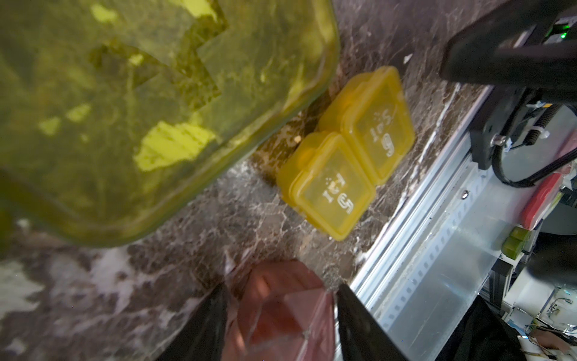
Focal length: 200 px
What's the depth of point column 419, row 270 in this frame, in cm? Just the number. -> 22.3
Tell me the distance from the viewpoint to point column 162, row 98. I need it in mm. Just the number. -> 60
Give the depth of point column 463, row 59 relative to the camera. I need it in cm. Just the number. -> 7.0
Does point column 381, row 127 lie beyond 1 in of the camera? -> Yes
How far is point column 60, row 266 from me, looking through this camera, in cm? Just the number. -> 6.1
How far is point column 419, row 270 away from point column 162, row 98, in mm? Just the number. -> 275
